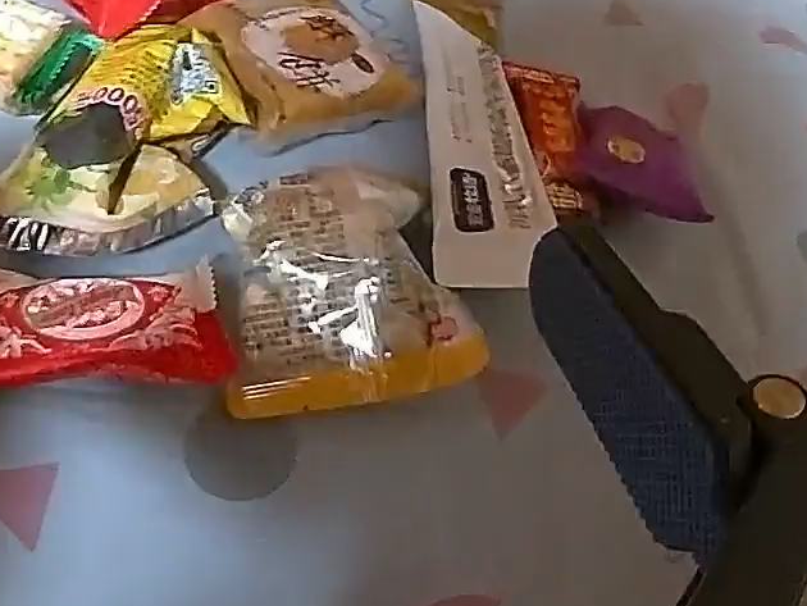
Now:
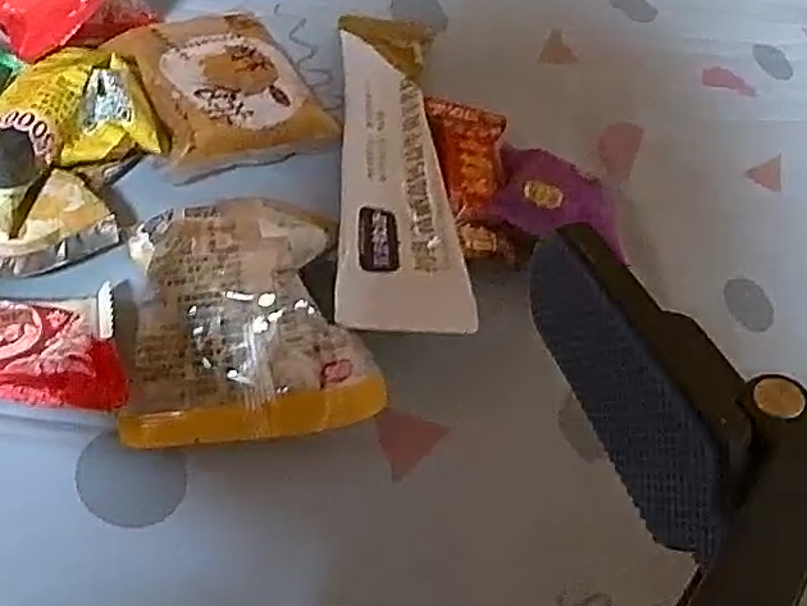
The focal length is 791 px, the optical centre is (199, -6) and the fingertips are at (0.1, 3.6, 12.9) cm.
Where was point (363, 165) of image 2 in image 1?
[449, 128]
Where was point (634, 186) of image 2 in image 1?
[705, 142]
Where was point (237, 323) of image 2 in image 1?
[342, 287]
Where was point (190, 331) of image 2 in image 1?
[293, 297]
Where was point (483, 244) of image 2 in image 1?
[569, 201]
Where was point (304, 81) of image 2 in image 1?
[382, 49]
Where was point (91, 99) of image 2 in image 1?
[177, 73]
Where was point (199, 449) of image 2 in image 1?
[307, 416]
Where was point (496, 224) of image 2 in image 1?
[580, 181]
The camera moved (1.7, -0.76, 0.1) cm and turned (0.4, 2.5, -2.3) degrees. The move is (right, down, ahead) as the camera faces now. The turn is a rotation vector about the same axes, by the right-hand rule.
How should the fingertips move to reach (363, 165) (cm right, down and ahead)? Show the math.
In image 1: (449, 128)
Lens distortion: too large to triangulate
Estimated depth ≈ 27.9 cm
Right of the camera ≈ 6.0 cm
Down from the camera ≈ 6.2 cm
Offset = (right, down, depth) − fingertips = (6.0, 6.2, 27.9) − (0.1, 3.6, 12.9) = (5.9, 2.6, 15.0) cm
Is that point where the fingertips would close? no
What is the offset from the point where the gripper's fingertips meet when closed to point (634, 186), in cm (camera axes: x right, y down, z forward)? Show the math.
In image 1: (705, 142)
Lens distortion: too large to triangulate
Estimated depth ≈ 29.9 cm
Right of the camera ≈ 18.9 cm
Down from the camera ≈ 8.4 cm
Offset = (right, down, depth) − fingertips = (18.9, 8.4, 29.9) − (0.1, 3.6, 12.9) = (18.8, 4.8, 17.0) cm
Is that point where the fingertips would close? no
